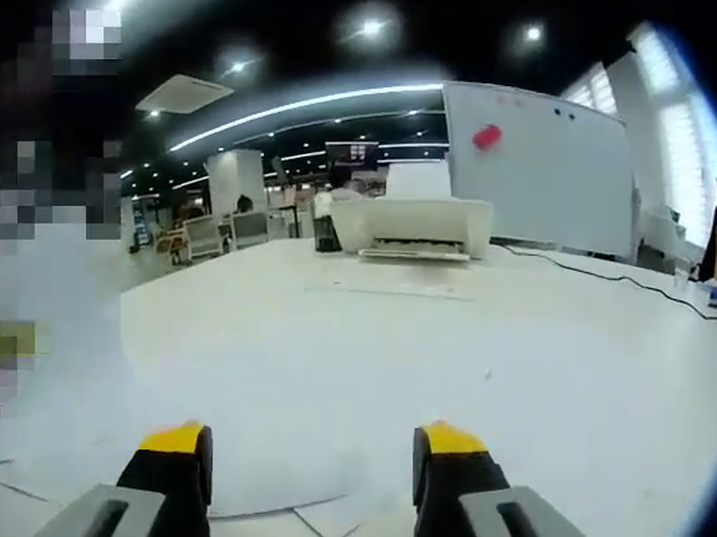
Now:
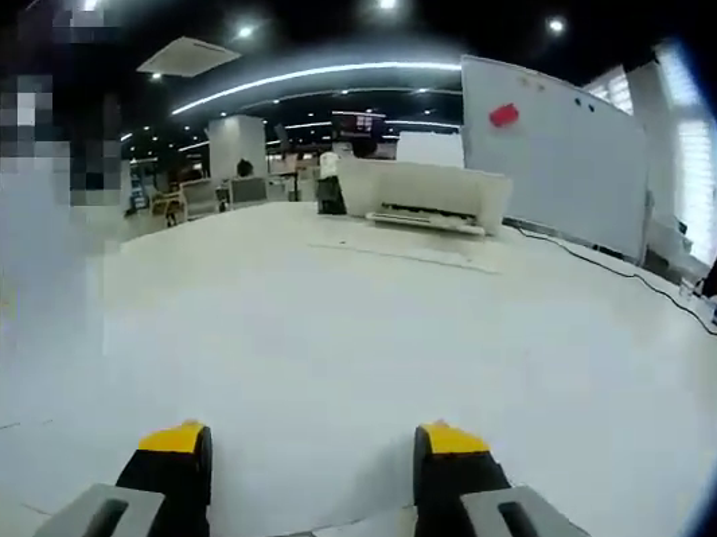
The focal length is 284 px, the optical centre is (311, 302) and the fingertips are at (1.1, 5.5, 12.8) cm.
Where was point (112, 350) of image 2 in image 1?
[137, 384]
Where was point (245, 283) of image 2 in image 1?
[251, 328]
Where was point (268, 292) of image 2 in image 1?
[270, 336]
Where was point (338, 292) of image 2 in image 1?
[330, 332]
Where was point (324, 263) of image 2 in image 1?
[320, 304]
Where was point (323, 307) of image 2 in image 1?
[317, 346]
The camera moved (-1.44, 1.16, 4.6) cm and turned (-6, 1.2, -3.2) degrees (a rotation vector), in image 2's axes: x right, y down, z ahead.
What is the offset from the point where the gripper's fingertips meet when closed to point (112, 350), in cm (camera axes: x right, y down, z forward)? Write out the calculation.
Same point in image 1: (137, 384)
Lens distortion: too large to triangulate
Depth by eye ≈ 18.0 cm
Right of the camera ≈ -15.6 cm
Down from the camera ≈ 3.7 cm
Offset = (right, down, depth) - fingertips = (-15.6, 3.7, 18.0) - (1.1, 5.5, 12.8) = (-16.7, -1.8, 5.2) cm
If I closed now, would that point be between the fingertips? no
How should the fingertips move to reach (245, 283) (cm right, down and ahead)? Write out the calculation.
Same point in image 1: (251, 328)
Lens distortion: too large to triangulate
Depth by eye ≈ 29.9 cm
Right of the camera ≈ -7.1 cm
Down from the camera ≈ -2.1 cm
Offset = (right, down, depth) - fingertips = (-7.1, -2.1, 29.9) - (1.1, 5.5, 12.8) = (-8.2, -7.6, 17.1) cm
If I closed now, would that point be between the fingertips? no
